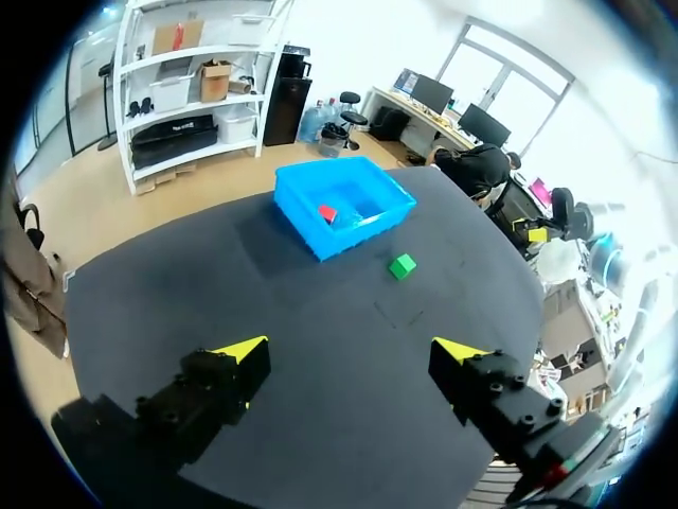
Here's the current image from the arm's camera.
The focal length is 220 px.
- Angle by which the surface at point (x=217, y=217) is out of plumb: 90 deg
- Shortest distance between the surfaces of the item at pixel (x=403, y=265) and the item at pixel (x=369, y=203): 5 centimetres
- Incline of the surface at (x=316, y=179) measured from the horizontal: 84 deg
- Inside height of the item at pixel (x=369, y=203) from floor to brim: 7 centimetres
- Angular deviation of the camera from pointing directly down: 42 deg
